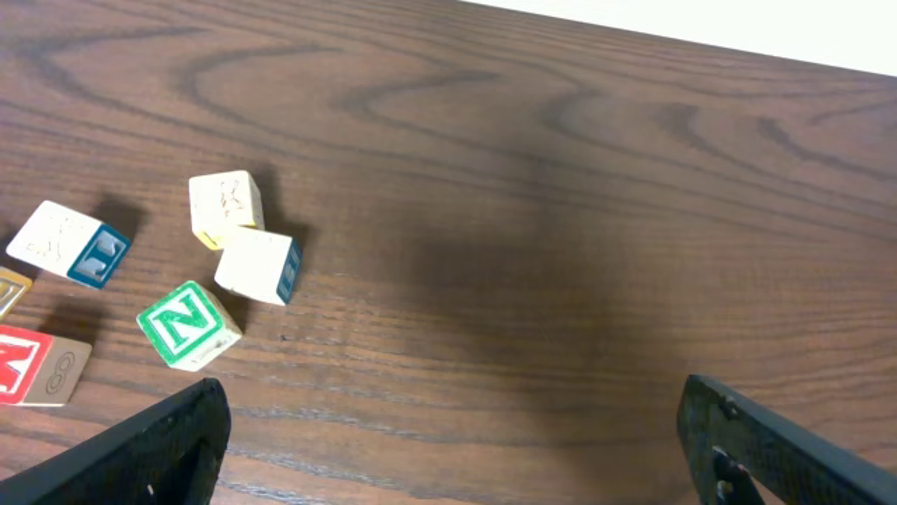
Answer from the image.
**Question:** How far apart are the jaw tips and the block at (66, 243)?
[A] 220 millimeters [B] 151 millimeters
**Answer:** [A]

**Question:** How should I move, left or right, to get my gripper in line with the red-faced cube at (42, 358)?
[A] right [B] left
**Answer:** [B]

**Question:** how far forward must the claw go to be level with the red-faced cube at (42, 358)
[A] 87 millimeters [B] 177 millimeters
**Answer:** [A]

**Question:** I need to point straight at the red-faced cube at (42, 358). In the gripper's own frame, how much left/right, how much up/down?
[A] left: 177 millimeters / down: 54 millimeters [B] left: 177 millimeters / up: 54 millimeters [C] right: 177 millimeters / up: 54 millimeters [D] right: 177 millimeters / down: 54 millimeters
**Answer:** [A]

